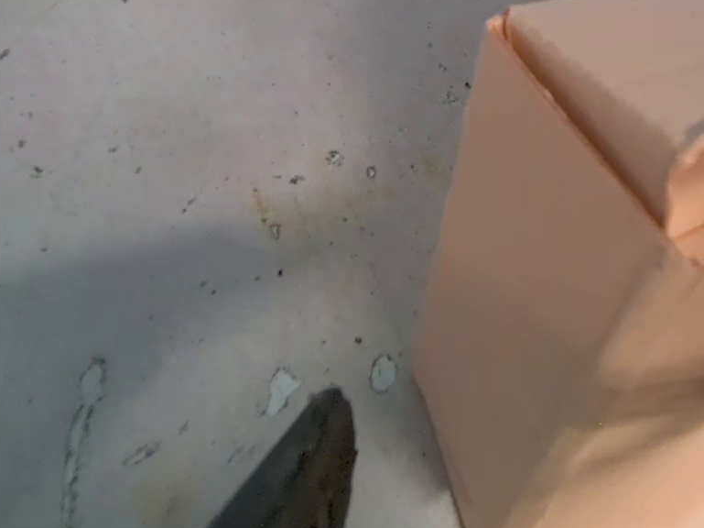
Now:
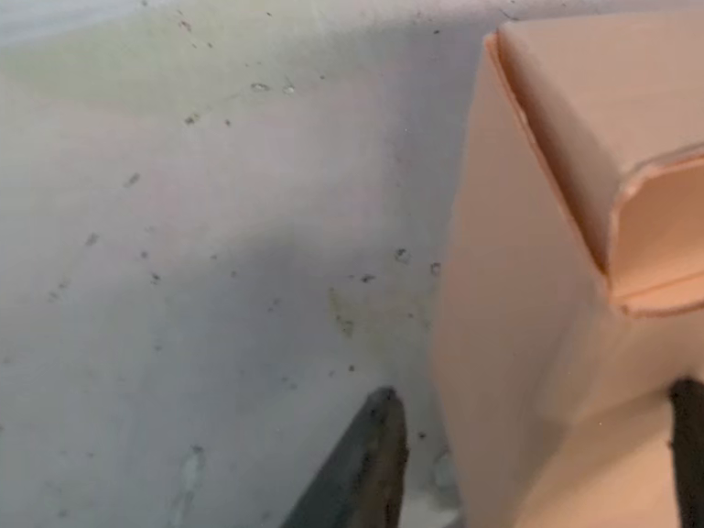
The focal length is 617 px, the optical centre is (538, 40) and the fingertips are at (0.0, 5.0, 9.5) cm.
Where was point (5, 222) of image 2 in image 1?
out of view
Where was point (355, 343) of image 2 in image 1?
[284, 246]
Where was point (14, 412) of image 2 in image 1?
out of view
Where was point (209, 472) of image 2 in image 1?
[113, 384]
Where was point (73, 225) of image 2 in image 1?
out of view
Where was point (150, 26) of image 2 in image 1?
out of view
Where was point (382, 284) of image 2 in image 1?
[312, 186]
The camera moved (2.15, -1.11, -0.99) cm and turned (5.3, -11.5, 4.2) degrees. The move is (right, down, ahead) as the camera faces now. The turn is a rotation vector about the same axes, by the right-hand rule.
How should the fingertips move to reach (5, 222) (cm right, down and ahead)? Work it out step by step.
Same point in image 1: out of view, so can't triangulate
Depth ≈ 16.3 cm
Right of the camera ≈ -14.1 cm
Down from the camera ≈ 4.4 cm
Offset = (right, down, depth) − fingertips = (-14.1, 4.4, 16.3) − (0.0, 5.0, 9.5) = (-14.1, -0.6, 6.8) cm
Between the fingers? no
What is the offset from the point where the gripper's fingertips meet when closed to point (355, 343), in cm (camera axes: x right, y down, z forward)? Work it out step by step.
Same point in image 1: (284, 246)
Lens distortion: small
Without the rotation = (284, 246) rotated by (-5.3, 11.5, -4.2) degrees = (430, 311)
Parallax in x = 430 − 355 = 75 px
Pixels from centre = 430 − 538 = -108 px
Depth = (focal length × move right − pixels from centre × move ahead) ÷ parallax = (617 × 2.15 − (-108) × (-0.99)) ÷ 75 = (1326.55 − 106.92) ÷ 75 = 1219.63 ÷ 75 = 16.3 cm
Right of the camera ≈ -4.8 cm
Down from the camera ≈ 7.4 cm
Offset = (right, down, depth) − fingertips = (-4.8, 7.4, 16.3) − (0.0, 5.0, 9.5) = (-4.8, 2.4, 6.8) cm
Between the fingers? no
